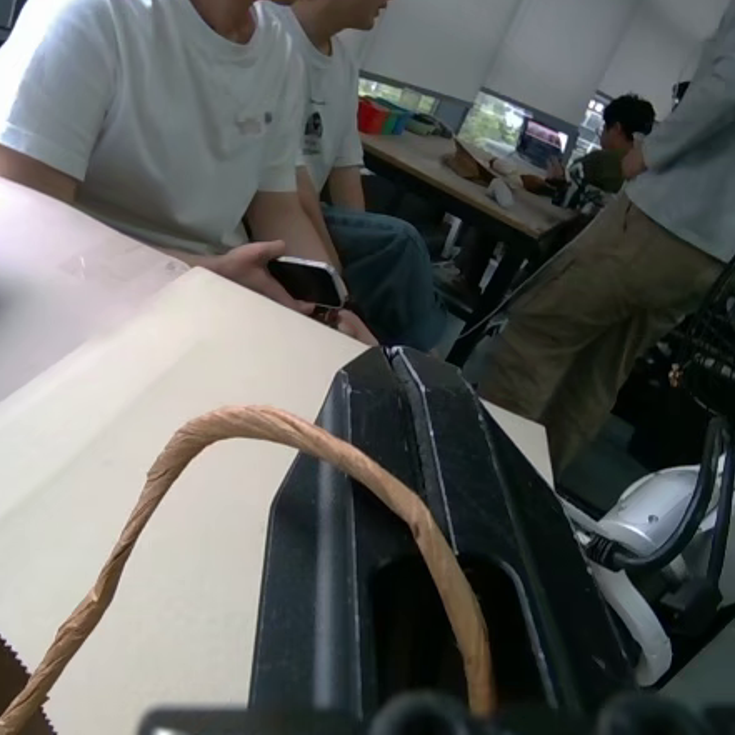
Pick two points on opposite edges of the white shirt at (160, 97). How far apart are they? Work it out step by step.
True span: about 40.8 cm
Opposite edges: (22, 14), (295, 178)
Apparent span = sqrt((295 - 22)^2 + (178 - 14)^2) = 318 px
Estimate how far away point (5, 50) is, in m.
0.714
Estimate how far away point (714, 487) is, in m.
0.320
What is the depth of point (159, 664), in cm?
30.3
